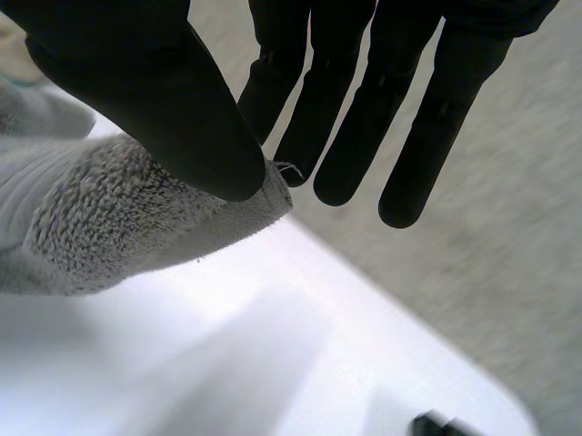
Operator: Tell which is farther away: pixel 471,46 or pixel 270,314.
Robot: It's pixel 270,314.
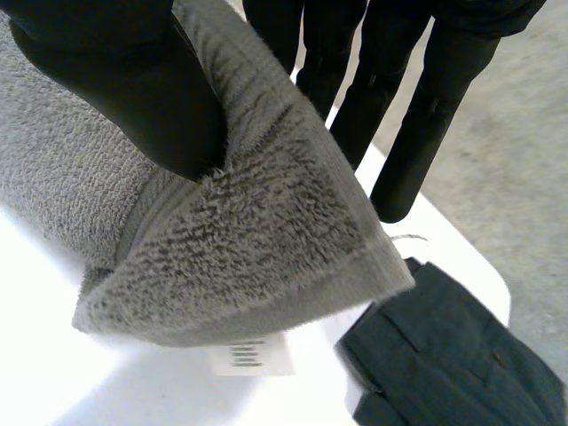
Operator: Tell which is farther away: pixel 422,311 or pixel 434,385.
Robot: It's pixel 422,311.
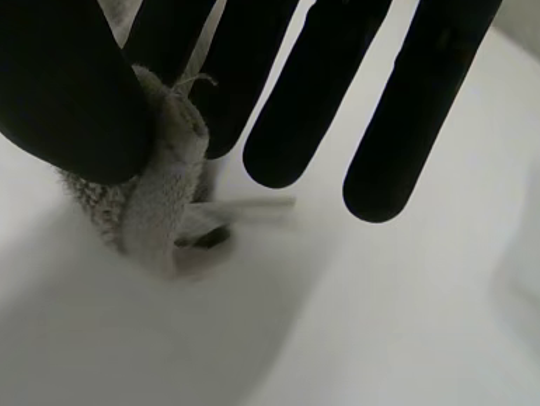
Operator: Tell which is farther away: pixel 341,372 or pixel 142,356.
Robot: It's pixel 341,372.
